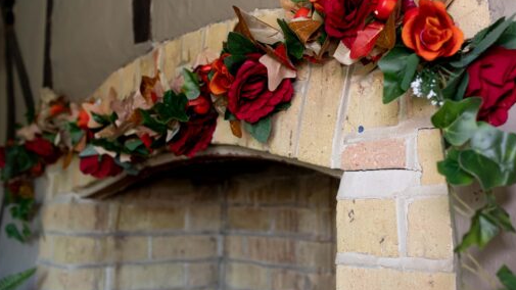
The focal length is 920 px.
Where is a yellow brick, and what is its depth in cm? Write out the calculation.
Location: (321, 113)
Edge pixels: (313, 163), (332, 60)
Size in the image = √((332 - 313)² + (163 - 60)²) = 105 px
Physical size ≈ 17.0 cm
Depth = focal length × physical size / size in the image = 920 × 17.0 / 105 = 149.0 cm
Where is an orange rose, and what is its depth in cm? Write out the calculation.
Location: (431, 31)
Edge pixels: (410, 9), (453, 54)
Size in the image = √((453 - 410)² + (54 - 9)²) = 62 px
Physical size ≈ 8.6 cm
Depth = focal length × physical size / size in the image = 920 × 8.6 / 62 = 127.6 cm
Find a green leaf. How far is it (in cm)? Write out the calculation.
Location: (491, 157)
Edge pixels: (481, 123), (501, 185)
Size in the image = √((501 - 481)² + (185 - 123)²) = 65 px
Physical size ≈ 8.6 cm
Depth = focal length × physical size / size in the image = 920 × 8.6 / 65 = 121.7 cm
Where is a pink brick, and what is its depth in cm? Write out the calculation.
Location: (375, 155)
Edge pixels: (342, 158), (405, 151)
Size in the image = √((405 - 342)² + (158 - 151)²) = 63 px
Physical size ≈ 9.6 cm
Depth = focal length × physical size / size in the image = 920 × 9.6 / 63 = 140.2 cm
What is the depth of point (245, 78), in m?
1.501
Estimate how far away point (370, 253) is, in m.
1.393
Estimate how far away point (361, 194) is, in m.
1.418
